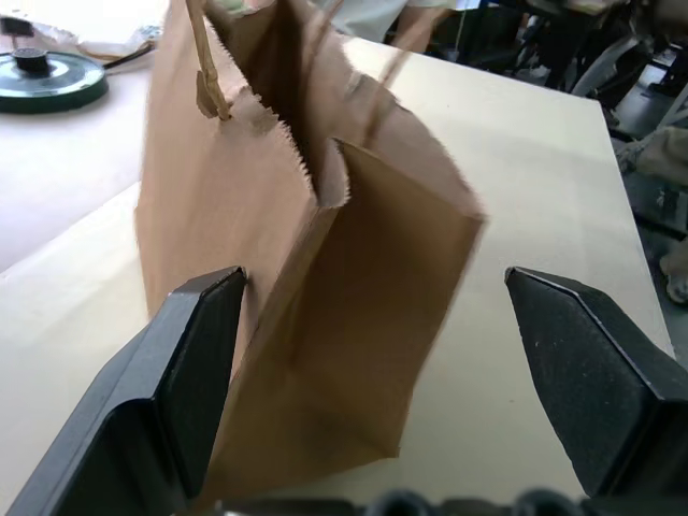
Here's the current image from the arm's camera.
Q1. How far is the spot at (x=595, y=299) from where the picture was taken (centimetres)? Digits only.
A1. 7.7

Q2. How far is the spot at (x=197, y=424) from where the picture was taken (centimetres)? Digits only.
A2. 7.2

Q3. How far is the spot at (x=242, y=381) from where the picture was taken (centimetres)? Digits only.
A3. 10.2

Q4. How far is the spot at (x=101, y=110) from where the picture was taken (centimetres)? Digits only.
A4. 39.2

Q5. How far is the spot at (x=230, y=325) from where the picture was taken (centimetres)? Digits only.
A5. 9.0

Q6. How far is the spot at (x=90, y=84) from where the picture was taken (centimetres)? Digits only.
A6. 39.4

